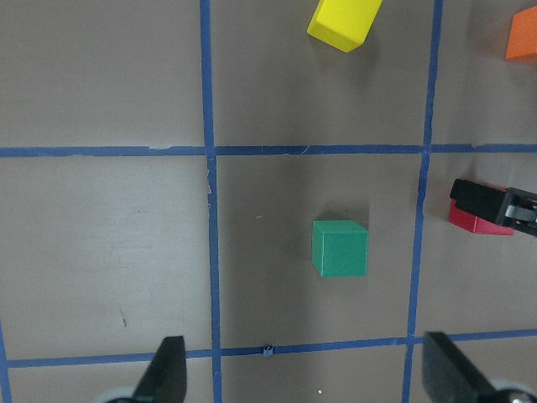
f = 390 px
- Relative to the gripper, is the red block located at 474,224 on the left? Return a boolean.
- False
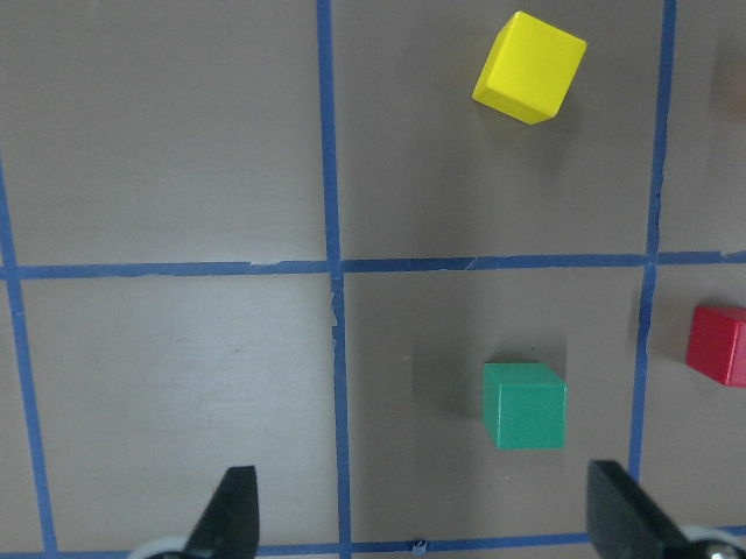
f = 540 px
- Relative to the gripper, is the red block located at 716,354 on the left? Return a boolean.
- False
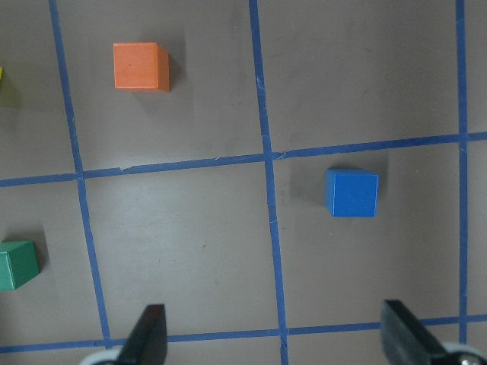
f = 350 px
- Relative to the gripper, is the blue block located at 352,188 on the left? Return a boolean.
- False
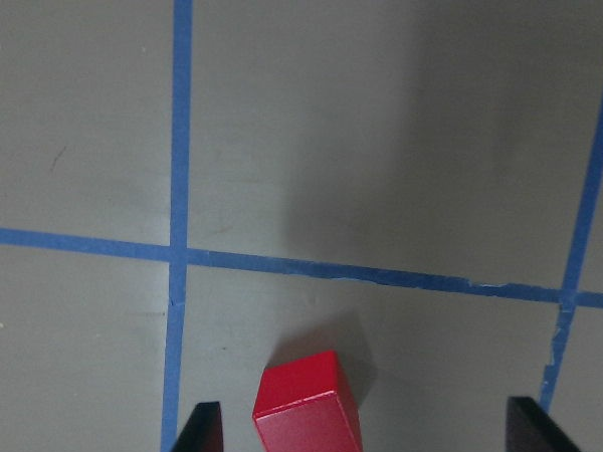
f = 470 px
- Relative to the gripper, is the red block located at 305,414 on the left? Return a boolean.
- True
